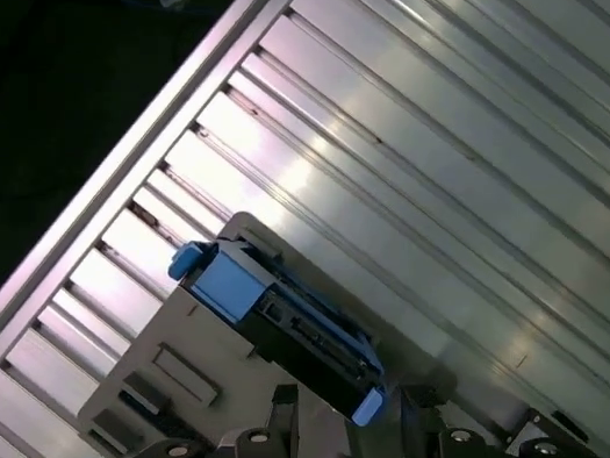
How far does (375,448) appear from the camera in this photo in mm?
351

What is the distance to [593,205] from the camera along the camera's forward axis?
1.180 feet

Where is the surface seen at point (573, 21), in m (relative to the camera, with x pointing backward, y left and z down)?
(-0.365, -0.220, -0.170)

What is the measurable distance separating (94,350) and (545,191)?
38.0 cm

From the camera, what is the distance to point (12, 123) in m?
1.218

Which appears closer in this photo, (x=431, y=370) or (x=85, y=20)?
(x=431, y=370)

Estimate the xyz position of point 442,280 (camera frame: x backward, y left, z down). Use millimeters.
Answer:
(-361, -108, 41)

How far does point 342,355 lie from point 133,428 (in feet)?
0.740

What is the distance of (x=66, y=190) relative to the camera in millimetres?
1213

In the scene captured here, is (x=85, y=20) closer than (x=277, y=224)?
No

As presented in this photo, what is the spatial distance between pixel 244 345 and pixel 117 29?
3.775 feet

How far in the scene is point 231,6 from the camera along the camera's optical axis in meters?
0.372

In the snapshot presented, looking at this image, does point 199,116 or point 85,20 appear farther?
point 85,20

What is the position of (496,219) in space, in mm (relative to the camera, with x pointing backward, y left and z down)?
(-362, -153, -8)

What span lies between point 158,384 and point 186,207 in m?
0.137

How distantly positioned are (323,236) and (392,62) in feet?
0.497

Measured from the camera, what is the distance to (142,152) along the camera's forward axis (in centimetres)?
37.8

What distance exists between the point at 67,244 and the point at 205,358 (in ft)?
0.474

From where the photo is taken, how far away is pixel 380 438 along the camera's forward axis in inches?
13.84

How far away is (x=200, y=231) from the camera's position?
0.368m

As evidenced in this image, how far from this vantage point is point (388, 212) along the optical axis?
367mm
